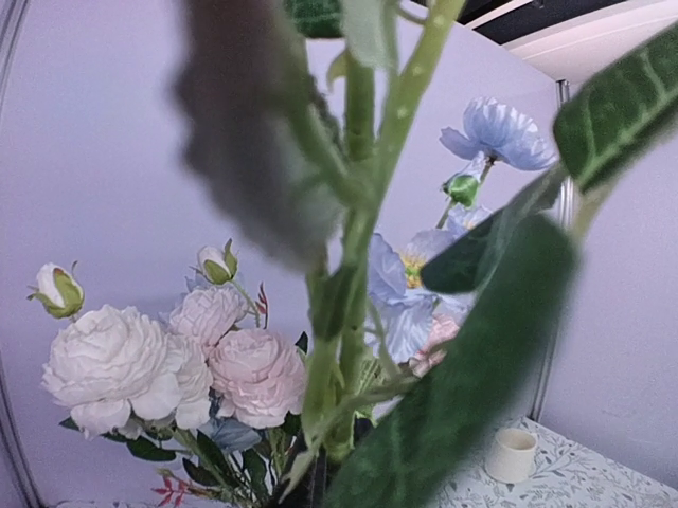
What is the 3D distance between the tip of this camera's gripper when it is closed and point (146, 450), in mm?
147

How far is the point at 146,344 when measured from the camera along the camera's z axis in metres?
0.145

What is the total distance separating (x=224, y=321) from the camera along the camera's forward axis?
245 mm

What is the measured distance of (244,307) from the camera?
26.9 centimetres

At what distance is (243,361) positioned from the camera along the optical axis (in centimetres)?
22.2

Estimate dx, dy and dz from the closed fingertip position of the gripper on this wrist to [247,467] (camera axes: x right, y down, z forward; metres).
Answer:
(-0.066, 0.110, 0.136)

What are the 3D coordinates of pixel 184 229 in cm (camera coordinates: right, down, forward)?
(-21.3, -2.9, 47.9)

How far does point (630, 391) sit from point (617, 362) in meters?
0.082

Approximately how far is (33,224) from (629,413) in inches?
48.28

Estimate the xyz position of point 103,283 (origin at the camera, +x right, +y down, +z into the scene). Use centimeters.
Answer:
(-32.6, 4.7, 43.4)

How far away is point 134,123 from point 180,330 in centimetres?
35.1

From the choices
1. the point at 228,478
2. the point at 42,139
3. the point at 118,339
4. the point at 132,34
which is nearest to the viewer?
the point at 118,339

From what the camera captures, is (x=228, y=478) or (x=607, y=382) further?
(x=607, y=382)

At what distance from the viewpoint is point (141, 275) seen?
1.500 ft

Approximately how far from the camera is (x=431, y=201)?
65.2 centimetres

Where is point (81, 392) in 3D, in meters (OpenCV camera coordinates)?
(-0.108, 0.060, 0.118)

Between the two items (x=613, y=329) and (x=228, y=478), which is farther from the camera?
(x=613, y=329)

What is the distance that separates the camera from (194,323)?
9.34 inches

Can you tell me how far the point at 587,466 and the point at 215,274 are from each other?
865 millimetres

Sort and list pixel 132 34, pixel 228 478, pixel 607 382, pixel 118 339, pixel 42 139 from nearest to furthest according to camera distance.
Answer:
pixel 118 339
pixel 228 478
pixel 42 139
pixel 132 34
pixel 607 382

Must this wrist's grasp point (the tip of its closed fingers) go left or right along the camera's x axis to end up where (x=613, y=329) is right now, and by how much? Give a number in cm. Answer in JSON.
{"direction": "right", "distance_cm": 67.3}

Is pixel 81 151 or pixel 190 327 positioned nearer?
pixel 190 327

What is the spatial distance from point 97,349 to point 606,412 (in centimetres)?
101.4

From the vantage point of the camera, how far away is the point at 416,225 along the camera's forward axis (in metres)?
0.642

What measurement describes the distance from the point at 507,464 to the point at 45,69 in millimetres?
1044

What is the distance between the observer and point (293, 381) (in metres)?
0.236

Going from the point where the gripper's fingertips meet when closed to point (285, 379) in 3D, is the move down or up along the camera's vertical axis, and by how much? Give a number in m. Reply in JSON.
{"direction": "down", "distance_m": 0.036}
